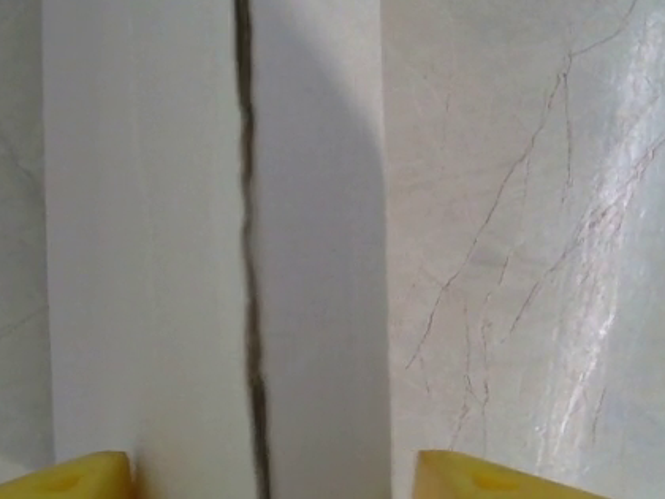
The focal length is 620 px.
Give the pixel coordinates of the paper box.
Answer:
(208,186)

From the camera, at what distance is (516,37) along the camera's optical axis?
0.190 meters

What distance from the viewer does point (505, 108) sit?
19.2cm

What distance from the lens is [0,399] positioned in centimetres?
18.9

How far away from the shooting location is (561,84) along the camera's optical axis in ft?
0.630

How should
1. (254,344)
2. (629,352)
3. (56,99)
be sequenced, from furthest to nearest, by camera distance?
(629,352) → (56,99) → (254,344)

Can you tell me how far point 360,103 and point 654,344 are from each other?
0.154 metres

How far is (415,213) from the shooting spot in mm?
192

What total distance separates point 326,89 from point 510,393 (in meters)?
0.141

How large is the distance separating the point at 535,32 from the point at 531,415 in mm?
116

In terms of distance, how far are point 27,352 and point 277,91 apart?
5.85 inches

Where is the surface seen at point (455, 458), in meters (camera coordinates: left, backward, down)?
(-0.017, -0.087, 0.029)

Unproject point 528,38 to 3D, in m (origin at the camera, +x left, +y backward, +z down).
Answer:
(-0.058, -0.191, -0.063)

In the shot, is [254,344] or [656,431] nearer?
[254,344]

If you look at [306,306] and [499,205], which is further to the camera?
[499,205]

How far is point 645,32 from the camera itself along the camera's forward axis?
0.192 metres

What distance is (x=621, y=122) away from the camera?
19.4 centimetres

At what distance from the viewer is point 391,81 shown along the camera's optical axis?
0.189 m
